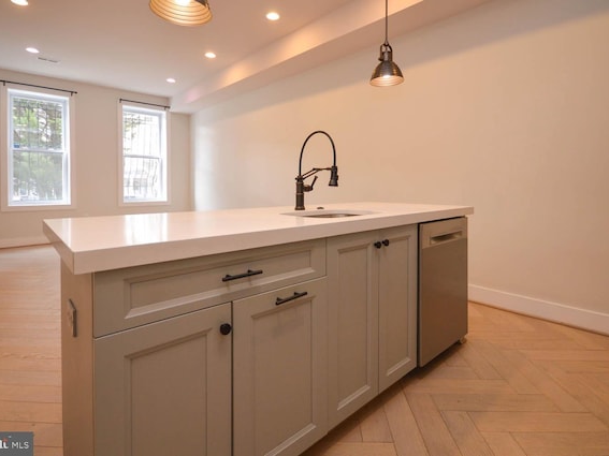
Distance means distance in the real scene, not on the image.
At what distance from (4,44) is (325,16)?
4.11 meters

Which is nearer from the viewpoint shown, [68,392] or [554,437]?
[68,392]

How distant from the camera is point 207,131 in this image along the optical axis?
6.91 meters

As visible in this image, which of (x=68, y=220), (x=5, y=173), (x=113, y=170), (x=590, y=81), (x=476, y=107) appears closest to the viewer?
(x=68, y=220)

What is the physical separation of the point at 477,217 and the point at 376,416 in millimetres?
2191

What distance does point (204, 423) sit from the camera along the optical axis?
957 millimetres

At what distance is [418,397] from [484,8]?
308 centimetres

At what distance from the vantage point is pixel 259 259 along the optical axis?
109 centimetres

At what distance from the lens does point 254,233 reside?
3.39 feet

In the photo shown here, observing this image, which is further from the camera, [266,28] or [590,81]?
[266,28]

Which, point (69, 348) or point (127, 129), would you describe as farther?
point (127, 129)

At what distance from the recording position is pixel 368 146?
3.99 metres

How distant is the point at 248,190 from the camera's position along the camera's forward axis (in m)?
5.94

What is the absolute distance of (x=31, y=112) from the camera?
5.83m

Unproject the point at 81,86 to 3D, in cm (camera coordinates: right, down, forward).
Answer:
(-382, -243, 616)

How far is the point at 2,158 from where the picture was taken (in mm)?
5499

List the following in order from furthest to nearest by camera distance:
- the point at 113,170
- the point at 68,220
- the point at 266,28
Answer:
the point at 113,170, the point at 266,28, the point at 68,220

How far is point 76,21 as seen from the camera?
3987 mm

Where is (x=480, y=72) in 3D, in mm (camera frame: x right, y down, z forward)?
(1487, -1315, 3051)

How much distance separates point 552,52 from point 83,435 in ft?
11.4

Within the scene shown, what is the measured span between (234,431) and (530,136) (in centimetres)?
294

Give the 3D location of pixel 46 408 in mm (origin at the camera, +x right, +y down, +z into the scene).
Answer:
(-1150, 805, 1604)

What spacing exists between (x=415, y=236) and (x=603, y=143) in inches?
69.7
